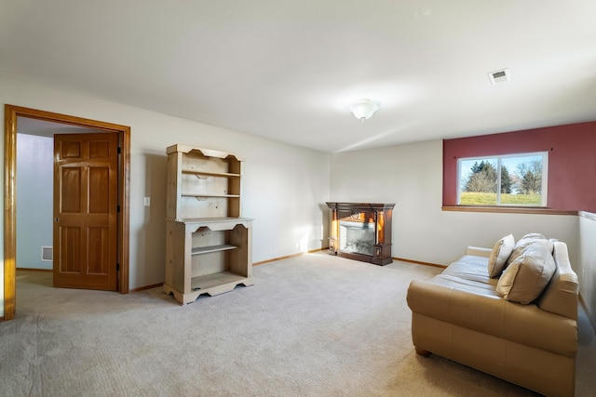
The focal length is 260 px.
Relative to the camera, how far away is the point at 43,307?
270cm

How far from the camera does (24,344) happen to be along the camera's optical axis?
204 centimetres

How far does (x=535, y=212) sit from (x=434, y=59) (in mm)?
3226

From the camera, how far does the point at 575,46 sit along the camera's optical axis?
1813mm

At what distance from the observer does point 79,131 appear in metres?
3.42

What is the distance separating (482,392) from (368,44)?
2405 mm

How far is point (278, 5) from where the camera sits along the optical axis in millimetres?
1480

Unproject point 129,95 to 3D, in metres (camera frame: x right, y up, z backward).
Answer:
(-1.84, 1.13, -2.81)

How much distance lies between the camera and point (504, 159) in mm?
4117

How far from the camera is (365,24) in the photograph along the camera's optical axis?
5.35 feet

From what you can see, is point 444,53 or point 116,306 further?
point 116,306

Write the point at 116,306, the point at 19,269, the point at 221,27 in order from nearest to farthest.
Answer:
the point at 221,27 → the point at 116,306 → the point at 19,269

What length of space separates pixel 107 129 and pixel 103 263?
1.68 meters

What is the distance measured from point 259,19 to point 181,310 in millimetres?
2738

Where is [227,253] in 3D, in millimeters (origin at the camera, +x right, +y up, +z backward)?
(-1078, -842, -3938)

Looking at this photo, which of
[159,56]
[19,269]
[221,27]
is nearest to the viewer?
[221,27]

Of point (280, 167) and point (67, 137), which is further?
point (280, 167)

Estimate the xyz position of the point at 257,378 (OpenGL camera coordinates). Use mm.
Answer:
(-268, -1197, -1702)

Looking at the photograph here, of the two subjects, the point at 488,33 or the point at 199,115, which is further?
the point at 199,115

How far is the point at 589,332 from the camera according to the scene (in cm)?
229

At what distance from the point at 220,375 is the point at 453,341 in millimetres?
1605

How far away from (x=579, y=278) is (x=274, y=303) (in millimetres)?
3850

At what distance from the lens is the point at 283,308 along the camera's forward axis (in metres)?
2.81
